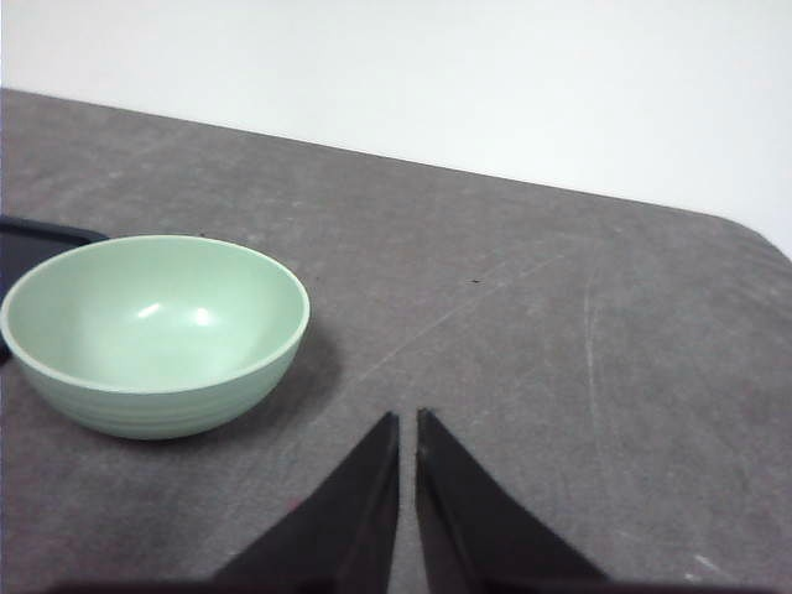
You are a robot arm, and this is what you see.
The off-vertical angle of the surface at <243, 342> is 44°.
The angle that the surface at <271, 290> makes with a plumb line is 19°.
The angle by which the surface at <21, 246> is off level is 2°.
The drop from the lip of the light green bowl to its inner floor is 54 mm.
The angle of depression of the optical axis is 31°.
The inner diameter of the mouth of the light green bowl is 132 mm.
